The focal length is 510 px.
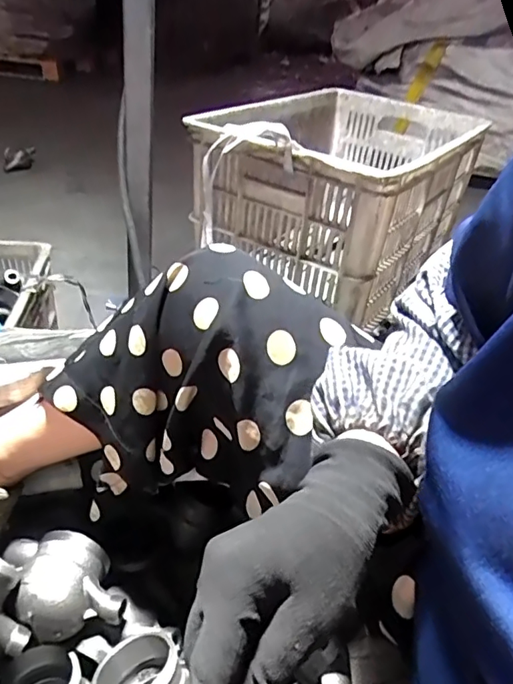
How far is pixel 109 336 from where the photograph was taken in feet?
1.588

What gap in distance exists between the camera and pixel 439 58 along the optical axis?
225.2cm

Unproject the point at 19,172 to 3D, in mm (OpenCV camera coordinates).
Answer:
(-1022, -733, 2211)

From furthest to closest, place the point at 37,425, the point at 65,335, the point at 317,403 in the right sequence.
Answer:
the point at 65,335 → the point at 37,425 → the point at 317,403

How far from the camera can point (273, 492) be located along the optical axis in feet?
1.382

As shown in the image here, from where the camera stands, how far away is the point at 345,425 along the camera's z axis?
316 mm

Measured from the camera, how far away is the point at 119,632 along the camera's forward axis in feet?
1.704

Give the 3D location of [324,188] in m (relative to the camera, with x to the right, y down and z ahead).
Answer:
(0.085, -0.194, 0.646)

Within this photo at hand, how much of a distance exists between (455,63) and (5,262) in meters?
2.083

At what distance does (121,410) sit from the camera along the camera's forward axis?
471 mm

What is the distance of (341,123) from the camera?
1054 mm

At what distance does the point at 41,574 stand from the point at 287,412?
0.307 m

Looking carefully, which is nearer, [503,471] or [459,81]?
[503,471]

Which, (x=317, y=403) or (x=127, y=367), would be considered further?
(x=127, y=367)

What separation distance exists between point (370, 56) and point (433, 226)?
2.018 m

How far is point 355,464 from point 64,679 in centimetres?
44.5

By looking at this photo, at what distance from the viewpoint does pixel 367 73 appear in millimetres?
2539

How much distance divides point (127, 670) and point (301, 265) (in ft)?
1.692

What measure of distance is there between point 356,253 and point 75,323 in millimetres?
853

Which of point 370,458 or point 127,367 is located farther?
point 127,367

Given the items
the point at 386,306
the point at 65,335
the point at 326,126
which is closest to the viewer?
the point at 65,335

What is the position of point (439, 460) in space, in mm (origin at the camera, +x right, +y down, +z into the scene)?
(92, 60, 257)

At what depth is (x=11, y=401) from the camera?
569 millimetres
